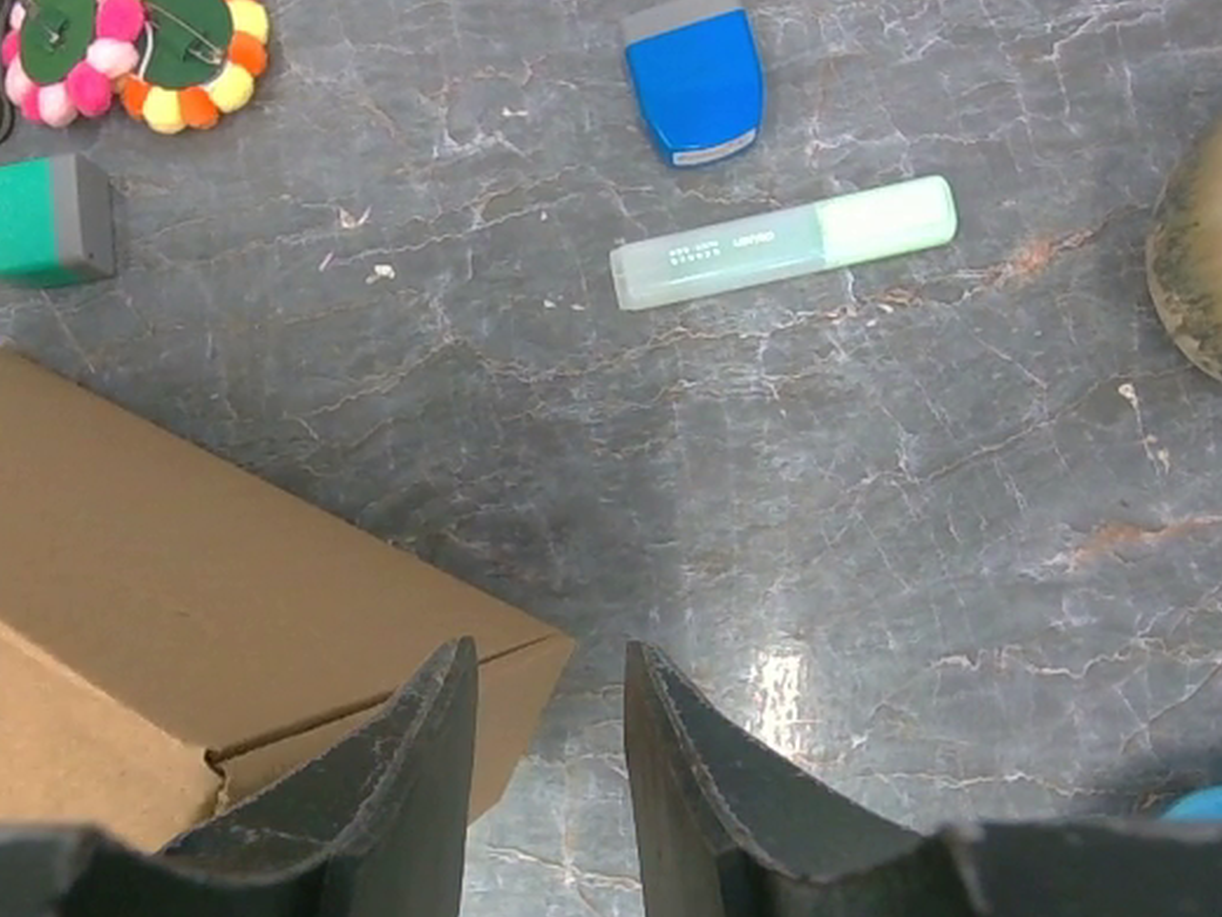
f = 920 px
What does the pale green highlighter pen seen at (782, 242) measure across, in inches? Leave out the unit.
0.9
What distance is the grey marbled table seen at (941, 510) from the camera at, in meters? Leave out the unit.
0.316
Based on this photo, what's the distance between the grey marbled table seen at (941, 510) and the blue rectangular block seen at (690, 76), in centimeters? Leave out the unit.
17.2
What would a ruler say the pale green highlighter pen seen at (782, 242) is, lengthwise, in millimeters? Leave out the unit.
115
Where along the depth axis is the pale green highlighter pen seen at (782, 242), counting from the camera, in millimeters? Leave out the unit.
312
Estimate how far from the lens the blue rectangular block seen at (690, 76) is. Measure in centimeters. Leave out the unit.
31.2
